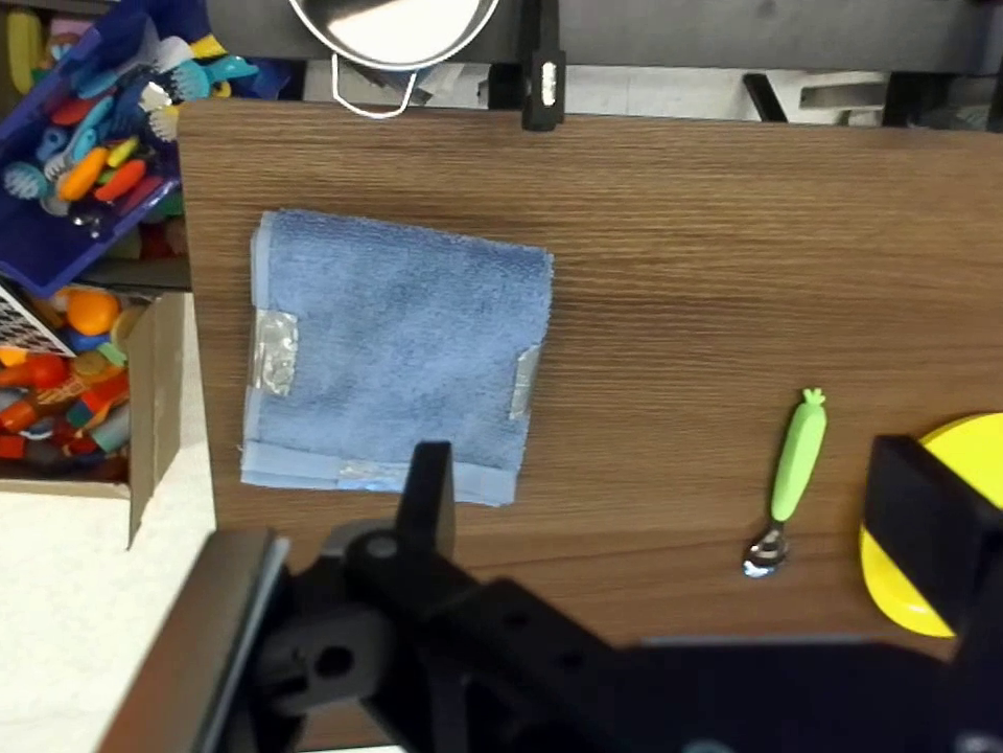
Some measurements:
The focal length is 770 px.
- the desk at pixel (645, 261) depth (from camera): 46 centimetres
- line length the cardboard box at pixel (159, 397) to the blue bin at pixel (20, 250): 25 centimetres
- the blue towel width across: 16 centimetres
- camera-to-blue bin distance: 78 centimetres
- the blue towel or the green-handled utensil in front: the blue towel
